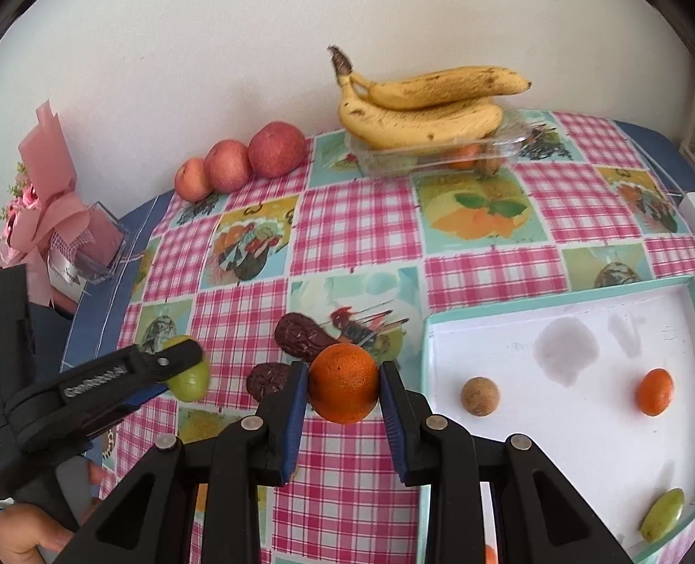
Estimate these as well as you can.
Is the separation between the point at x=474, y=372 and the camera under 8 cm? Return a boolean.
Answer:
False
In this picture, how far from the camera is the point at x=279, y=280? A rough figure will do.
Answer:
26 cm
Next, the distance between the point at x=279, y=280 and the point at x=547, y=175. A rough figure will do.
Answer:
31 cm
